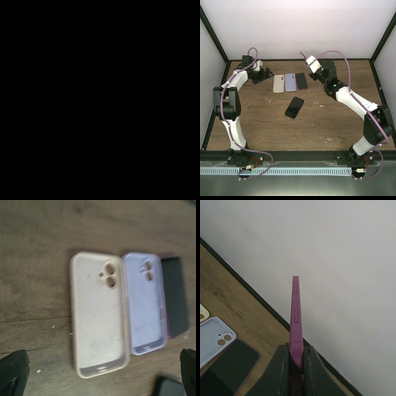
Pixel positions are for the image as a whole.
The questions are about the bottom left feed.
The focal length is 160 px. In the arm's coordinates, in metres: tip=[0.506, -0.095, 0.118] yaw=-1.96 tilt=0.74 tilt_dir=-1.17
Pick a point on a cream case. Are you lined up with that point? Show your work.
Cream case: at (99, 313)
Where the gripper would land if it went straight down: (53, 336)
Gap right in the image ≈ 0.058 m
Gap up in the image ≈ 0.025 m
Image right, in the arm's axes = (cos(yaw), sin(yaw)) = (cos(-1.96), sin(-1.96)) = (-0.379, -0.925)
Image up, in the arm's axes = (-sin(yaw), cos(yaw)) = (0.925, -0.379)
Move = gap right × image right + gap up × image up = 0.058 × (-0.379, -0.925) + 0.025 × (0.925, -0.379) = (0.001, -0.063) m
Goal = tip + move = (0.506, -0.095) + (0.001, -0.063) = (0.507, -0.158) m
Distance to move = √(0.001² + (-0.063)²) = 0.063 m
Lined up (within 0.02 m)? 0.063 ≥ 0.02, so no
